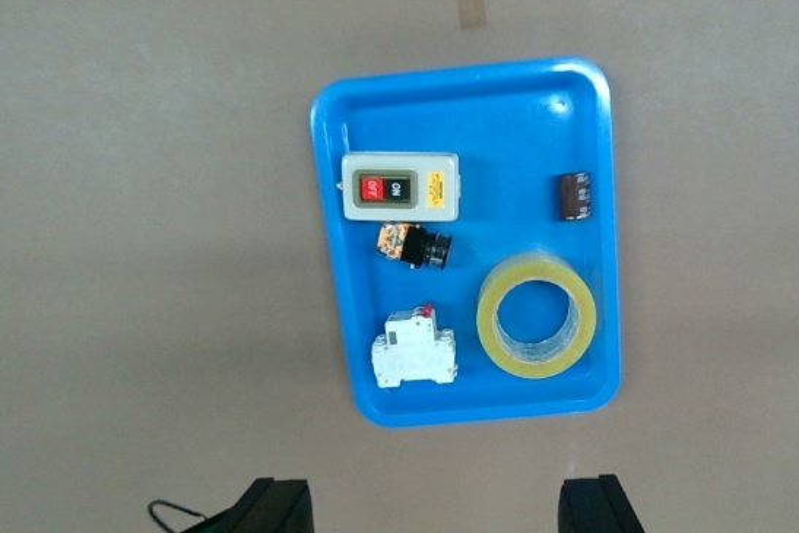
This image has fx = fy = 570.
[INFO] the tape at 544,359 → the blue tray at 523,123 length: 22 centimeters
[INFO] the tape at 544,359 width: 12 centimeters
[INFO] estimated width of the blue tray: 26 centimeters
